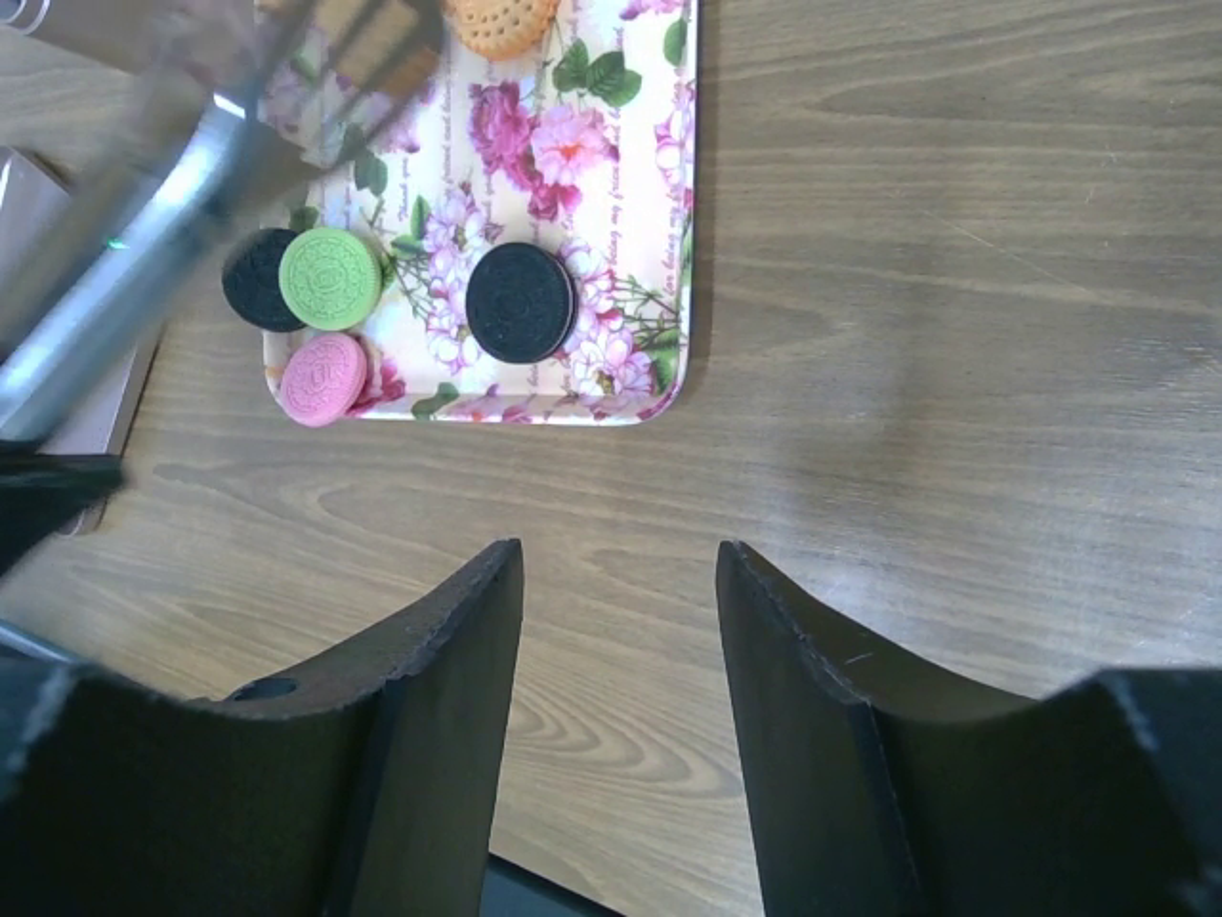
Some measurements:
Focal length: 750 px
Is the pink round cookie at (325, 373) most distant from the right or left edge of the photo? Return JSON.
=> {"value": "right"}
With pixel columns counted from the left edge, is the green round cookie at (329, 268)'s column minus the centre column negative or positive? Return JSON.
=> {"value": "negative"}
If the green round cookie at (329, 268) slides right in the image, does the sideways gap between it and the black round cookie at (520, 291) get smaller? Return JSON.
=> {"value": "yes"}
If the black round cookie at (520, 291) stays put and the pink round cookie at (325, 373) is nudged so they separate, which way is the pink round cookie at (325, 373) nudged, right or left, as the camera sees it? Return JSON.
=> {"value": "left"}
